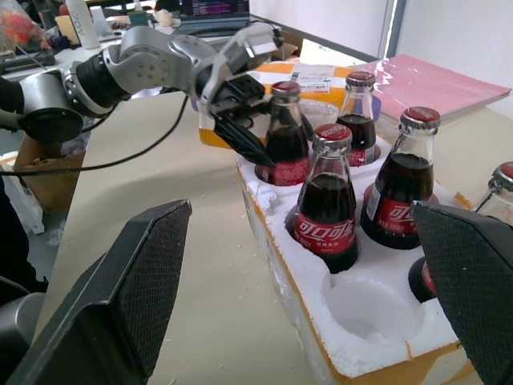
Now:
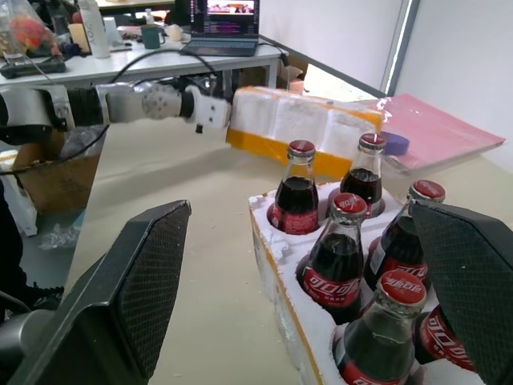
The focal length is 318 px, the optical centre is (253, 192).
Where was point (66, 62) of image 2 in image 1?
[55, 56]
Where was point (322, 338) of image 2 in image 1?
[313, 282]
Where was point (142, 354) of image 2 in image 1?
on the gripper
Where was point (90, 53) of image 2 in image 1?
[80, 44]
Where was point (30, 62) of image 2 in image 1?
[20, 58]
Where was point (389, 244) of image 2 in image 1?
[382, 186]
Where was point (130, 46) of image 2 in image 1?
[119, 35]
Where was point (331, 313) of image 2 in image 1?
[323, 258]
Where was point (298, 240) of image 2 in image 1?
[288, 190]
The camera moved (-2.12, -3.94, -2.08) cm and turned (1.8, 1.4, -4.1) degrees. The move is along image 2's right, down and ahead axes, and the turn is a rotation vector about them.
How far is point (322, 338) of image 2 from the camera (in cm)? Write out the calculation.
Match in image 1: (313, 282)
Lens distortion: small
With the camera's turn undone = (313, 282) rotated by (-1.8, -1.4, 4.1) degrees = (299, 296)
Parallax in y = 296 − 338 = -42 px
Pixels from centre = 296 − 192 = 104 px
Depth = (focal length × move down − pixels from centre × move ahead) ÷ parallax = (318 × (-3.94) − 104 × (-2.08)) ÷ (-42) = (-1252.92 − (-216.32)) ÷ (-42) = -1036.6 ÷ (-42) = 24.7 cm
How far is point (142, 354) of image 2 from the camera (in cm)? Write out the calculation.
Match in image 1: it moves with the camera, so can't triangulate
Estimated depth ≈ 6.5 cm
